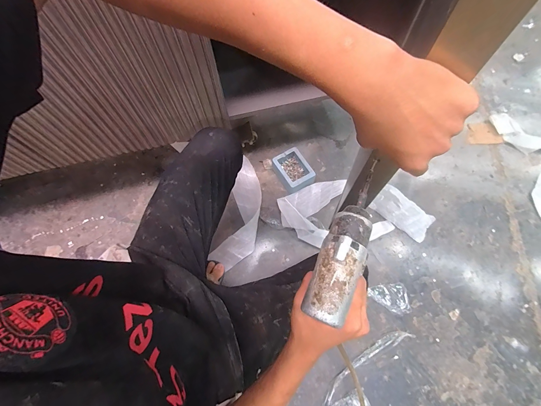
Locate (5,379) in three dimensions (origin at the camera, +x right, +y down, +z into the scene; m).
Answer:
(-0.147, 0.098, 0.141)

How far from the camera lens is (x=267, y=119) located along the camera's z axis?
3.389 ft

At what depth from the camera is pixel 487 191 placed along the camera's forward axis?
88.1 centimetres

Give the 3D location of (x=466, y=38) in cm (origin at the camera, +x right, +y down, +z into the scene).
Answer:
(13.7, -11.5, 17.9)

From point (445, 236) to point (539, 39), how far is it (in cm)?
112.4

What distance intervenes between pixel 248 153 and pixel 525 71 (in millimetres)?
1256

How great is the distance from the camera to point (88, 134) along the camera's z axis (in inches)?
24.14

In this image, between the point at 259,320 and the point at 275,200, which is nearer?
the point at 259,320

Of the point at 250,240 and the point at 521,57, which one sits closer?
the point at 250,240

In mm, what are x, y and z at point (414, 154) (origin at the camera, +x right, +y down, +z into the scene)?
(125, -42, 221)

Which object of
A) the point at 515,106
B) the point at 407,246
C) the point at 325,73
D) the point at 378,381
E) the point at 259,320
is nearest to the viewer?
the point at 325,73

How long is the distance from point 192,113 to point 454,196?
0.88 m

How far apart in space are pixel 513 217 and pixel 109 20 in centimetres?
119.4

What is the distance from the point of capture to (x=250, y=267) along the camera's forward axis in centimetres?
80.9

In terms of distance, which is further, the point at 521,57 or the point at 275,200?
the point at 521,57

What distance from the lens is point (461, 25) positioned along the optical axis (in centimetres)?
17.5

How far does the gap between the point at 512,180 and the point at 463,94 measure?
998 mm

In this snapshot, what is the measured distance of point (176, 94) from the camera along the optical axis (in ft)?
1.93

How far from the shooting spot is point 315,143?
98.7 centimetres

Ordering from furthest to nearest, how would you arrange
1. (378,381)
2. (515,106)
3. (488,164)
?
(515,106), (488,164), (378,381)

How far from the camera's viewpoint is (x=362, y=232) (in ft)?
0.89

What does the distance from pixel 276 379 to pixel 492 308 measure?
0.77m

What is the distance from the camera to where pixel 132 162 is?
100.0 cm
